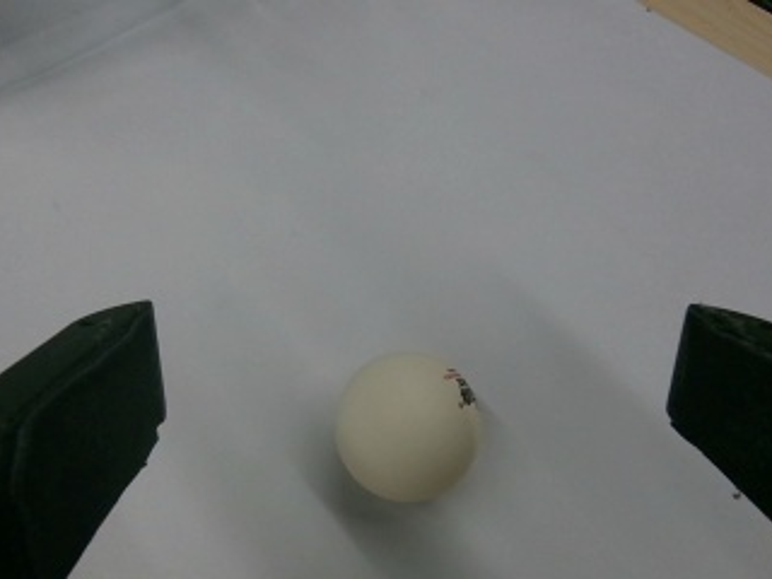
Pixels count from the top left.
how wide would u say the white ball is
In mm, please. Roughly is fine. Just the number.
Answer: 37
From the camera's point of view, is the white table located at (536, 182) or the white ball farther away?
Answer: white table
